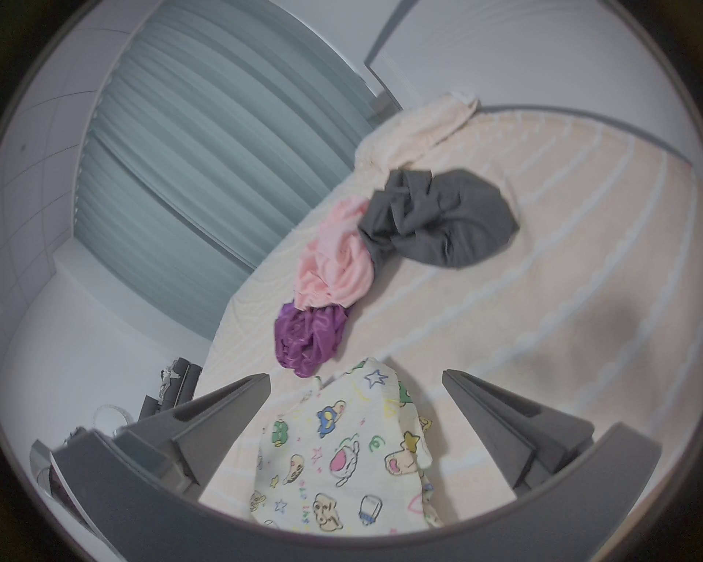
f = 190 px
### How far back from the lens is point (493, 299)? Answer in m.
0.19 m

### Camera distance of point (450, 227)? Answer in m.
0.23 m

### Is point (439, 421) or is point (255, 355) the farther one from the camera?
Point (255, 355)

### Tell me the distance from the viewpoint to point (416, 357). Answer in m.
0.22 m

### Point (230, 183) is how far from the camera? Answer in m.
1.21 m

